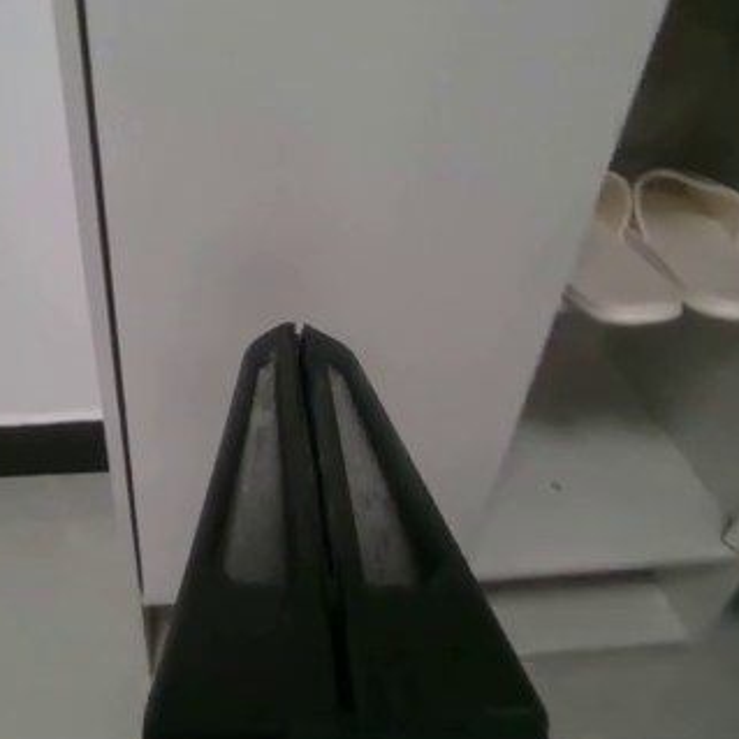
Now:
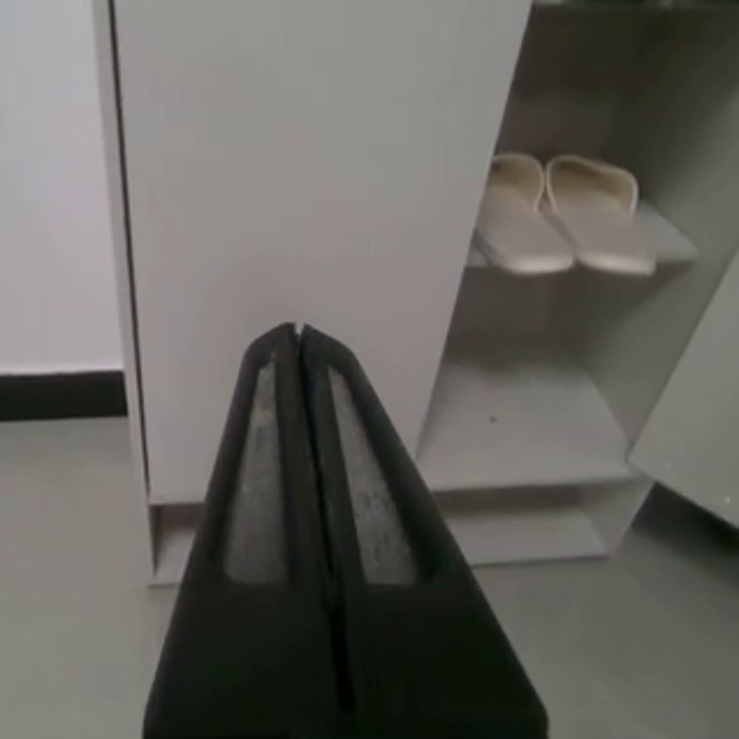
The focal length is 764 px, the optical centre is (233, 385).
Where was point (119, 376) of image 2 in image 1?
[100, 422]
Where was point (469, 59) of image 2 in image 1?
[582, 44]
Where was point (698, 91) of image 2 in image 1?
out of view
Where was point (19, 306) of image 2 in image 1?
out of view
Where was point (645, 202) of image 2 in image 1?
out of view
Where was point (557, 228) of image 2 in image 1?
[654, 264]
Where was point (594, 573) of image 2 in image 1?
[673, 664]
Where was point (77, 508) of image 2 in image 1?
[58, 587]
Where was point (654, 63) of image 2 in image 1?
out of view
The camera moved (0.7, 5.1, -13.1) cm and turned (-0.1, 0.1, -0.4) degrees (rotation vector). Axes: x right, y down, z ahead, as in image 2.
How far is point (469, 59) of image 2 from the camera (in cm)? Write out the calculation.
Same point in image 1: (582, 44)
Lens distortion: small
Without the rotation = (582, 44) rotated by (0.1, -0.1, 0.4) degrees = (583, 45)
Parallax in x = 583 - 469 = 114 px
Pixels from centre = 583 - 233 = 350 px
Depth = (focal length · move right - pixels from centre · move ahead) / parallax = (764 · 0.7 - 350 · (-13.1)) / 114 = (534.8 - (-4585)) / 114 = 5119.8 / 114 = 44.9 cm
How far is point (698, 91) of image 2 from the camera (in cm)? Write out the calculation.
Same point in image 1: out of view, so can't triangulate
Depth by eye ≈ 62.8 cm
